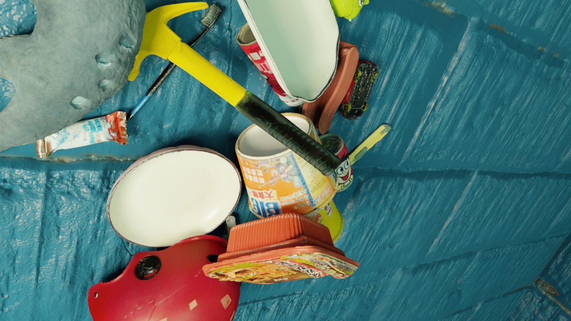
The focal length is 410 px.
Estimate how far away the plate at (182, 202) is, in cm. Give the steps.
Edges: (108, 196), (239, 196)
Real span ≈ 19.2 cm
Span in pixels = 239 - 108 = 131 px
Distance = focal length · real span / span in pixels = 410 · 19.2 / 131 = 60.1 cm
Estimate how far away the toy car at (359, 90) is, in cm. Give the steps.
Edges: (373, 62), (348, 120)
Real span ≈ 10.9 cm
Span in pixels = √((373 - 348)² + (120 - 62)²) = 63 px
Distance = focal length · real span / span in pixels = 410 · 10.9 / 63 = 70.9 cm
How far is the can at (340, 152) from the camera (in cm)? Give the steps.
Edges: (329, 133), (346, 188)
Real span ≈ 10.5 cm
Span in pixels = √((346 - 329)² + (188 - 133)²) = 58 px
Distance = focal length · real span / span in pixels = 410 · 10.5 / 58 = 74.2 cm
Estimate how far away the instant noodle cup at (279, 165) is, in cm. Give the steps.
Edges: (281, 113), (315, 209)
Real span ≈ 15.6 cm
Span in pixels = √((315 - 281)² + (209 - 113)²) = 102 px
Distance = focal length · real span / span in pixels = 410 · 15.6 / 102 = 62.7 cm
